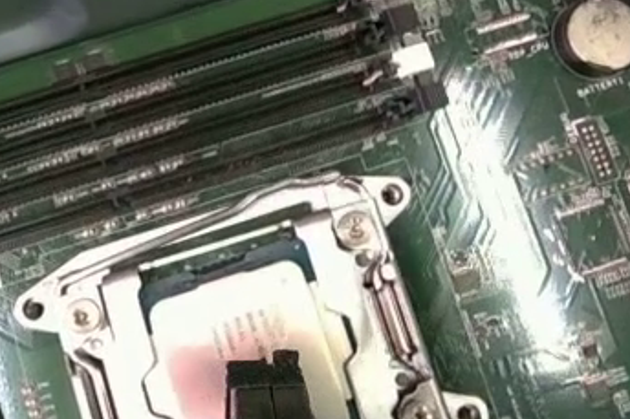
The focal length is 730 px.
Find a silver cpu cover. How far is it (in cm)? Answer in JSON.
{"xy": [288, 269], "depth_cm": 17.4}
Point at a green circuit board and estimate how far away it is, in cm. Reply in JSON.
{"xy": [564, 183], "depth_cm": 18.6}
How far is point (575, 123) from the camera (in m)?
0.19
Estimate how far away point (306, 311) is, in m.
0.17
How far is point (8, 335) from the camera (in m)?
0.18
